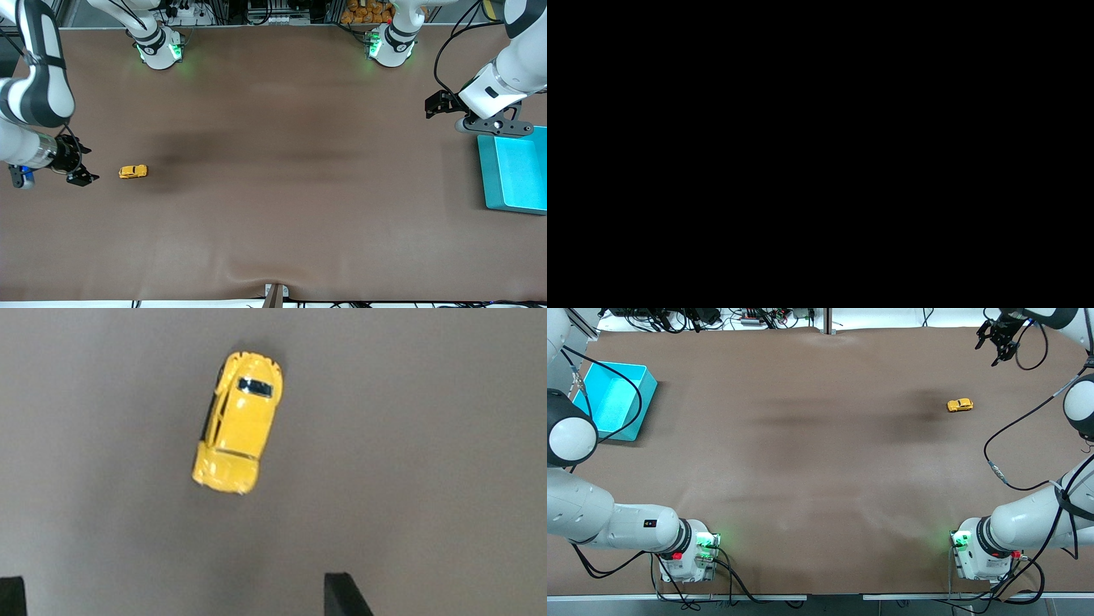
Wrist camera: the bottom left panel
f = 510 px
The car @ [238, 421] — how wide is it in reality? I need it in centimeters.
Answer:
4.6 centimeters
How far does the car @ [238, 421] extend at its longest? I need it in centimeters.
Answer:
10.8 centimeters
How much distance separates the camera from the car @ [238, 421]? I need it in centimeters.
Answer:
36.7 centimeters
